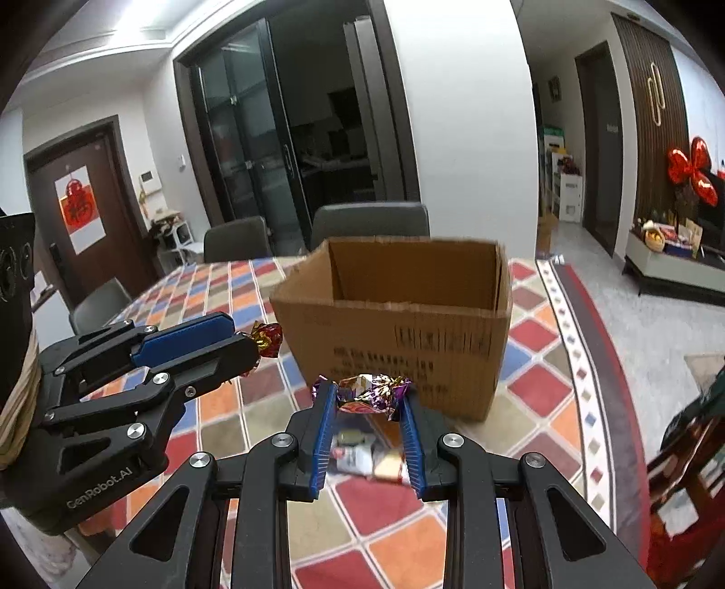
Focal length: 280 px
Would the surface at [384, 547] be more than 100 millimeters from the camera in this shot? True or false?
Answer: True
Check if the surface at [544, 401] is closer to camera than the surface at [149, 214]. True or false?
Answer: True
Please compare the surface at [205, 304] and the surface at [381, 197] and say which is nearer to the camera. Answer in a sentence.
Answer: The surface at [205, 304] sits closer.
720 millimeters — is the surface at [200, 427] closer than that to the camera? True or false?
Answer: True
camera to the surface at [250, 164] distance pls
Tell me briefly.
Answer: Around 1561 millimeters.
